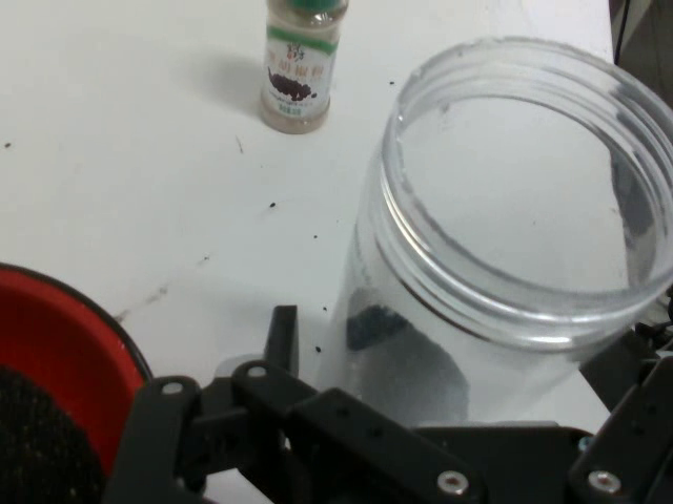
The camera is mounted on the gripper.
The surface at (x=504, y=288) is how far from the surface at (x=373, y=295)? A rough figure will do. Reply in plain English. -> My estimate is 3 centimeters.
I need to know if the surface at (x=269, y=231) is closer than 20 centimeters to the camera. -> no
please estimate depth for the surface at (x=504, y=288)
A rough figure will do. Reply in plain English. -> Roughly 11 centimeters from the viewpoint.
